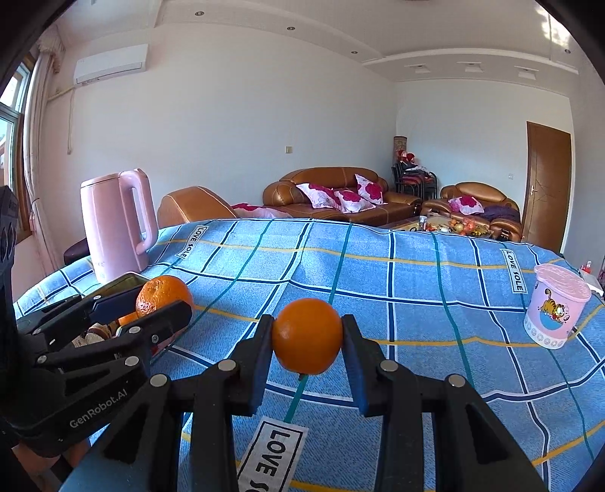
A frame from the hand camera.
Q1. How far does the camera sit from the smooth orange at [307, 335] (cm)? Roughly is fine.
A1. 10 cm

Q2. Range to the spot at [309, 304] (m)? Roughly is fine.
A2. 0.11 m

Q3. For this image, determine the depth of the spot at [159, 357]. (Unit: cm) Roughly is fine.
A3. 20 cm

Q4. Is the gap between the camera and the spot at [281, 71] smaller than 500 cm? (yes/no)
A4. yes

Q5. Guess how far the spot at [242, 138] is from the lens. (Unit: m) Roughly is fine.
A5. 2.24 m

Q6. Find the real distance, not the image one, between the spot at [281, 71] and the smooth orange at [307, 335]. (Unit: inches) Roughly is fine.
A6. 125 in

